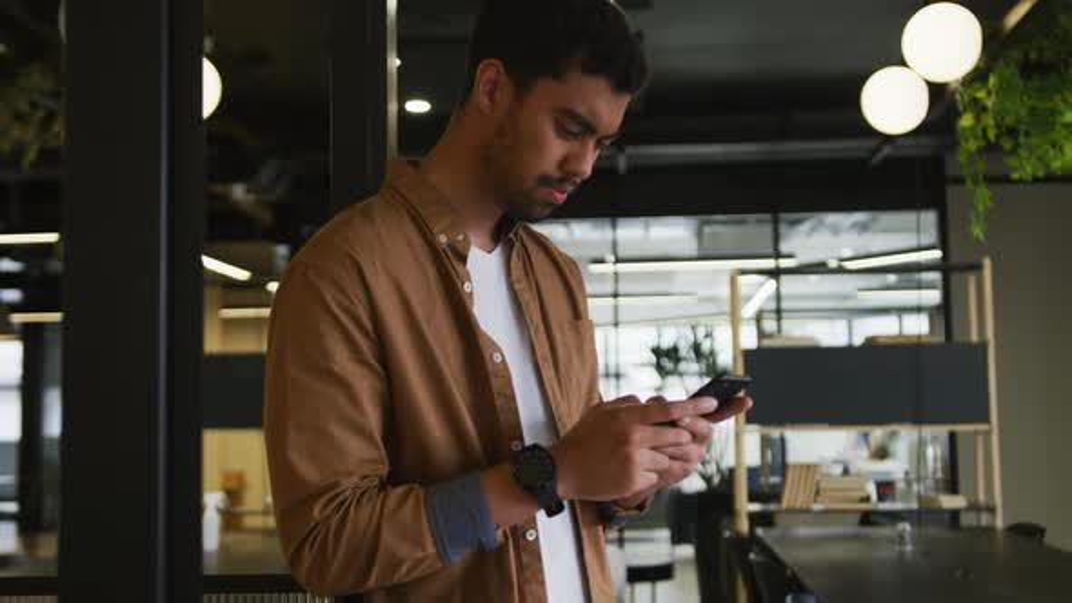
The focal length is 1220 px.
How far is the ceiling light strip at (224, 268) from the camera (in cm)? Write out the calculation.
Edge pixels: (201, 259), (252, 278)
Real size ≈ 32.3 cm
Size in the image = √((252 − 201)² + (278 − 259)²) = 54 px
Distance from the camera = focal length × real size ÷ size in the image = 1220 × 32.3 ÷ 54 = 729.7 cm
